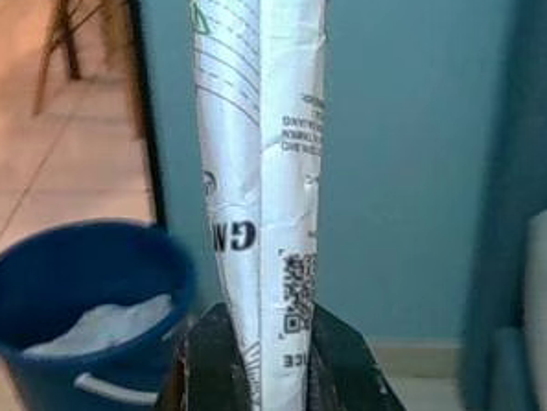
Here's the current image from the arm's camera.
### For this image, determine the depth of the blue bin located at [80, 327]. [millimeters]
Approximately 1032 millimeters

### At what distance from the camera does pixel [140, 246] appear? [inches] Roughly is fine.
Approximately 40 inches

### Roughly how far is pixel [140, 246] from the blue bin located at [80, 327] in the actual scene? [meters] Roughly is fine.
Approximately 0.15 meters

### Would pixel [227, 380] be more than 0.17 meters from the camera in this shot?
Nope

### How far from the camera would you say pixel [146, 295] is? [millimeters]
Approximately 1051 millimeters

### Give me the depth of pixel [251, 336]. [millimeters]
Approximately 80 millimeters

